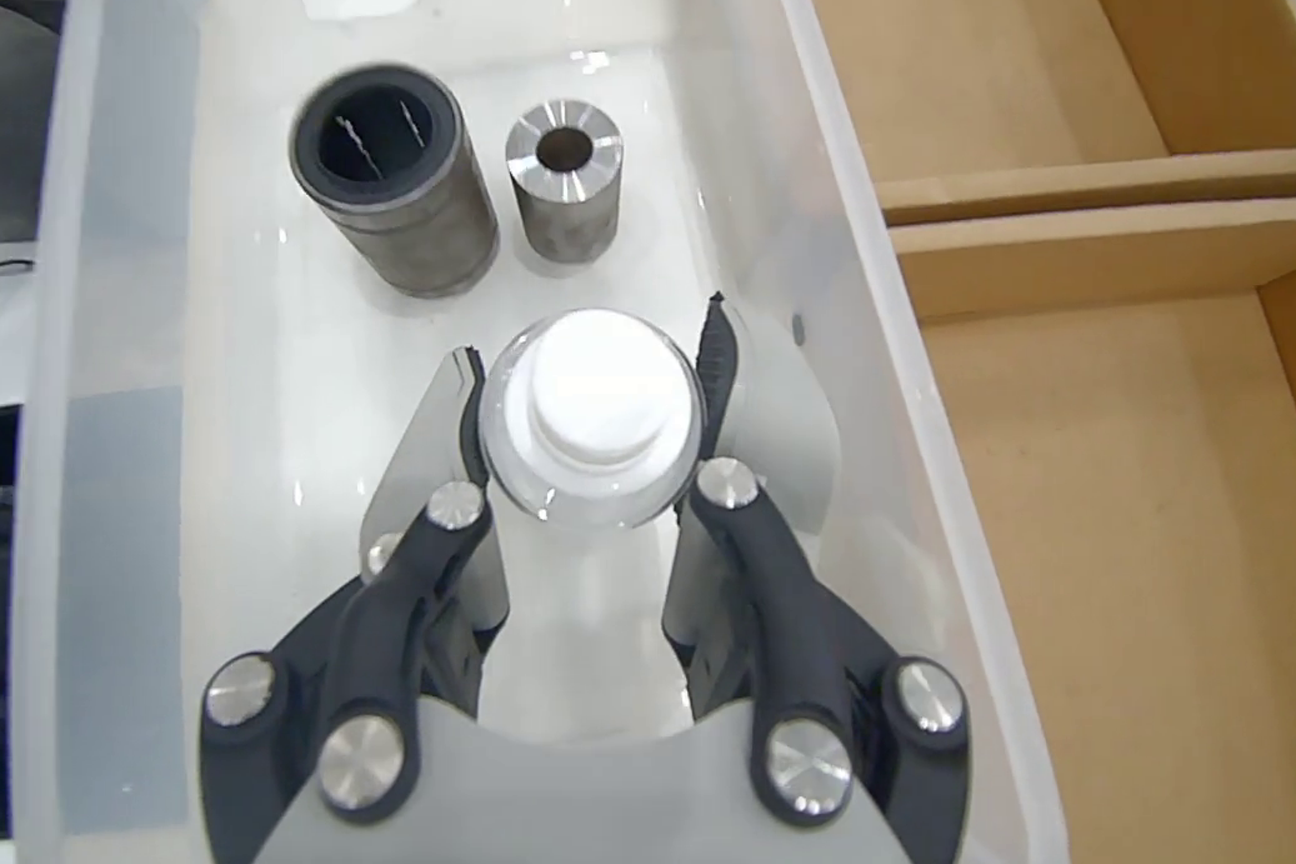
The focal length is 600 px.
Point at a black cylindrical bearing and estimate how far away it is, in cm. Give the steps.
Location: (385, 158)
Endpoints: (327, 84), (488, 266)
Size in pixels = sqrt((488 - 327)**2 + (266 - 84)**2) = 243 px
Actual size ~ 7.8 cm
Depth = focal length * actual size / size in pixels = 600 * 7.8 / 243 = 19.3 cm
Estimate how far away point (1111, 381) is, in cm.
22.4
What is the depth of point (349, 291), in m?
0.234
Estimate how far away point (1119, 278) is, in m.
0.203
